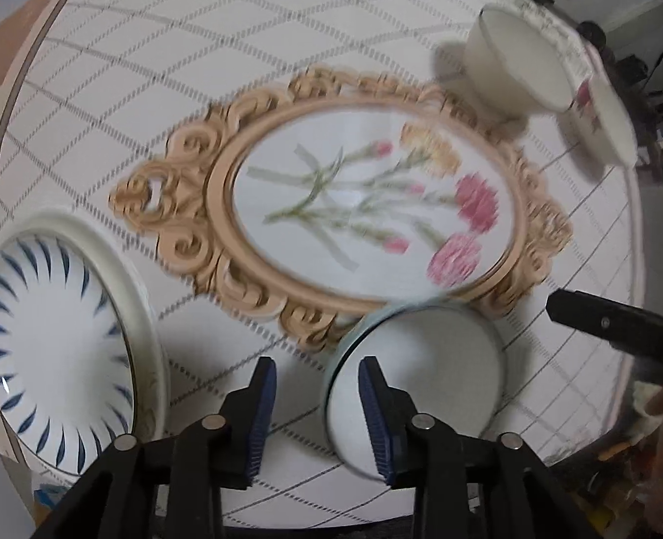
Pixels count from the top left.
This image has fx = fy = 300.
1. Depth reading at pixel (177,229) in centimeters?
Roughly 18.6 cm.
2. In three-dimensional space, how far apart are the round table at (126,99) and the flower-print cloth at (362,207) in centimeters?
Roughly 21.0 cm.
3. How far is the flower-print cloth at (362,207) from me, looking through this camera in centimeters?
Roughly 20.6 cm.
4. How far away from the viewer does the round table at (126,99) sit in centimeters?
Roughly 17.1 cm.
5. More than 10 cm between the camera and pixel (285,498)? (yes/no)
Yes.
